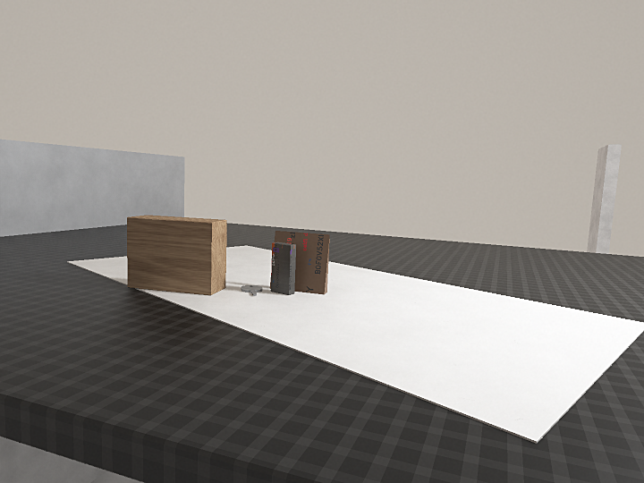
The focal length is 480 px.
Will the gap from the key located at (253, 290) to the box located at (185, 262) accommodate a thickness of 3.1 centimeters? No
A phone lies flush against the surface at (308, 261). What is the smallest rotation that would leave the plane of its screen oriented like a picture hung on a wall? 10°
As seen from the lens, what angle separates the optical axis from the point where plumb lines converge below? 83°
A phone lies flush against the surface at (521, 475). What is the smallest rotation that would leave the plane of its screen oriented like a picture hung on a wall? 90°
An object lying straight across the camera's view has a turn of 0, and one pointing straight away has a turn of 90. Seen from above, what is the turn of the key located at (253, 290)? 77°
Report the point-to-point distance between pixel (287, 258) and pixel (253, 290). 5.8 centimeters
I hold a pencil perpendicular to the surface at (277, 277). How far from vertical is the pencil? 90°
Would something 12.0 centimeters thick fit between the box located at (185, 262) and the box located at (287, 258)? No
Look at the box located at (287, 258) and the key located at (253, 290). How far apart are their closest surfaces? 1.0 centimeters
